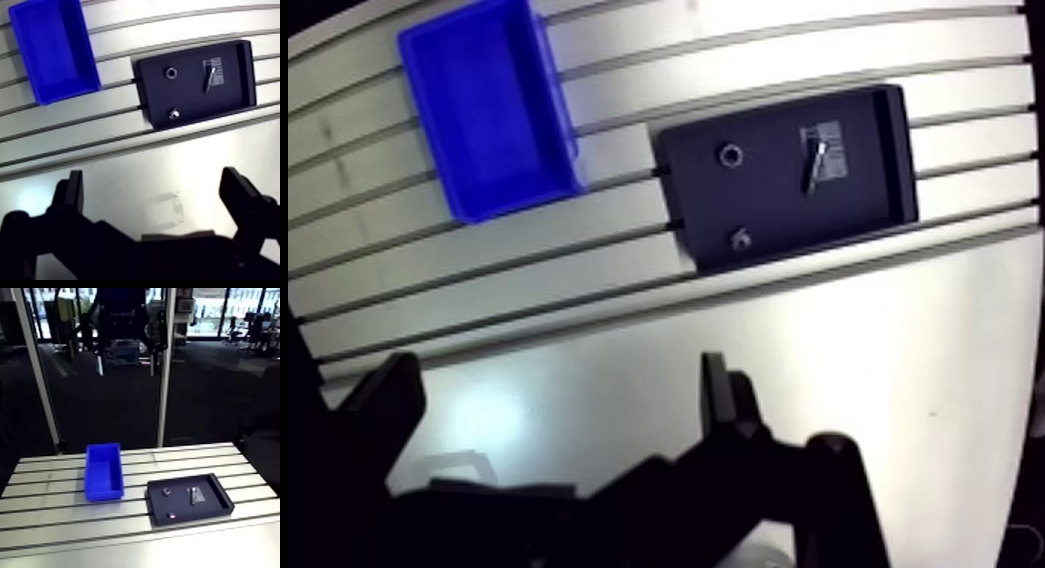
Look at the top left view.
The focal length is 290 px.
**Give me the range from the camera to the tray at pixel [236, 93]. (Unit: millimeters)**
527 millimeters

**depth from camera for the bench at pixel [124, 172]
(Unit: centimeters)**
55 centimeters

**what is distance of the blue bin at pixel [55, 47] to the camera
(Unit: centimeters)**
45 centimeters

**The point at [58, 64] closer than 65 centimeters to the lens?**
Yes

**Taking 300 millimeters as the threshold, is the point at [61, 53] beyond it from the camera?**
Yes

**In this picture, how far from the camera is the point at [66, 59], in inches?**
18 inches

